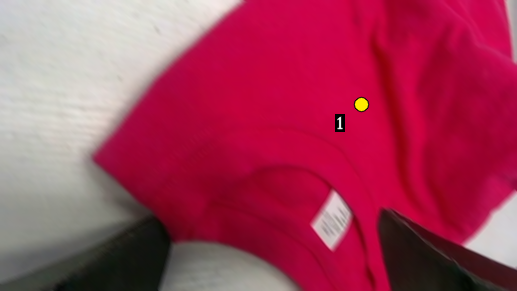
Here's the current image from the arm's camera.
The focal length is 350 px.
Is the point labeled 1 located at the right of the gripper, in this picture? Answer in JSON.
{"answer": true}
